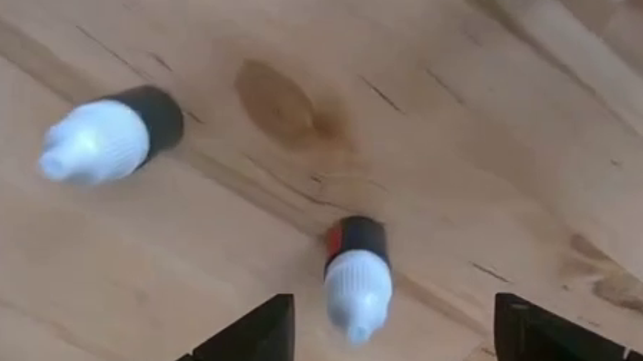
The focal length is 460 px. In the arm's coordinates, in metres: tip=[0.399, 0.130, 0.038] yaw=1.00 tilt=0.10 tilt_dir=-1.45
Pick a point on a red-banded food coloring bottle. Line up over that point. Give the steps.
Red-banded food coloring bottle: pixel (358, 272)
Spot straight below the gripper: (395, 291)
Offset right in the picture ≈ -0.010 m
Offset up in the picture ≈ 0.004 m
Picture right, in the arm's axes = (cos(yaw), sin(yaw)) = (cos(1.00), sin(1.00)) = (0.540, 0.841)
Picture up, in the arm's axes = (-sin(yaw), cos(yaw)) = (-0.841, 0.540)
Move = offset right * picture right + offset up * picture up = -0.010 * (0.540, 0.841) + 0.004 * (-0.841, 0.540) = (-0.009, -0.006) m
New position = tip + move = (0.399, 0.130) + (-0.009, -0.006) = (0.390, 0.124) m
Length of the move = sqrt((-0.009)^2 + (-0.006)^2) = 0.011 m
Lined up to begin with (within 0.02 m)? 0.011 < 0.02, so yes
